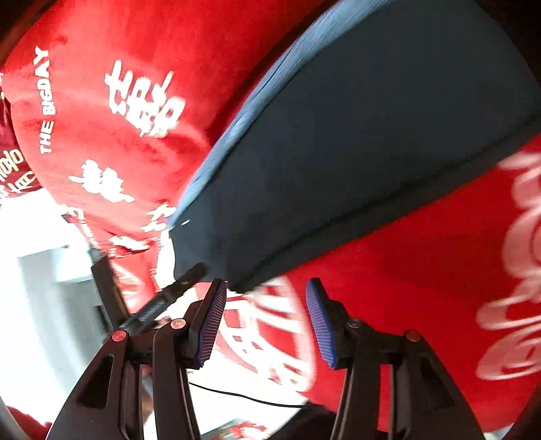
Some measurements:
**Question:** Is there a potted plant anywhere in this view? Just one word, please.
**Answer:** No

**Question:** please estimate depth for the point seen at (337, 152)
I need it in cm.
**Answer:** approximately 15.8 centimetres

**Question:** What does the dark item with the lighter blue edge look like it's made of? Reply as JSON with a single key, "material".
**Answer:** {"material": "fabric"}

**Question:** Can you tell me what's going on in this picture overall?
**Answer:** A robot's black gripper fingers reach in over a bright red surface covered with white designs and lettering. A dark piece of fabric with a lighter blue edge lies across it, and another black robotic gripper seems to be at the left, near the end of the fabric.

